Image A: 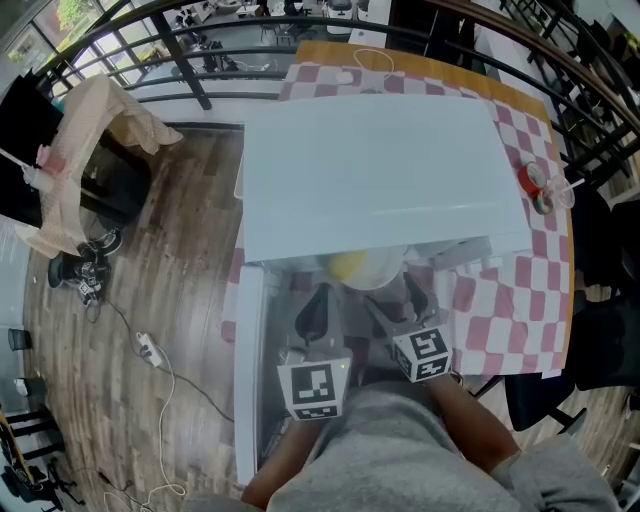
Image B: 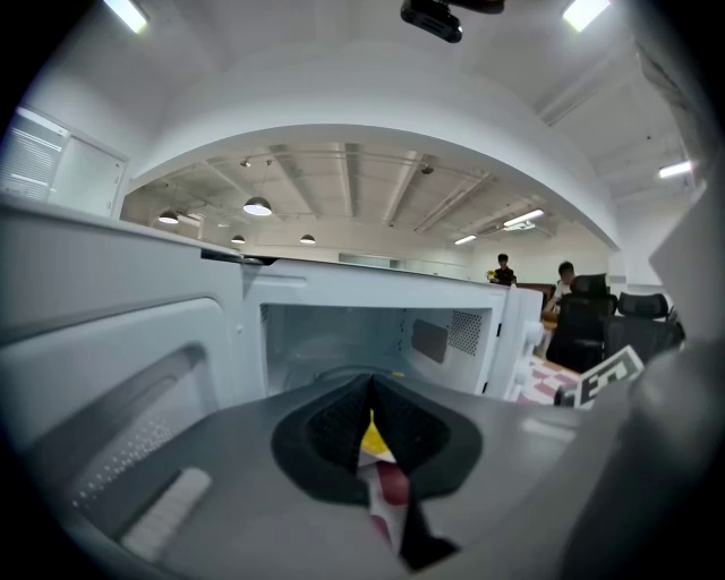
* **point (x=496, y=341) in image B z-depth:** 22.6 cm
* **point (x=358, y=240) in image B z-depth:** 497.1 cm
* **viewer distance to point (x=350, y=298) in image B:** 13.2 cm
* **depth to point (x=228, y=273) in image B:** 7.3 cm
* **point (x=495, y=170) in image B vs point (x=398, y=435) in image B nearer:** point (x=398, y=435) in image B
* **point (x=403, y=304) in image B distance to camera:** 15.1 cm
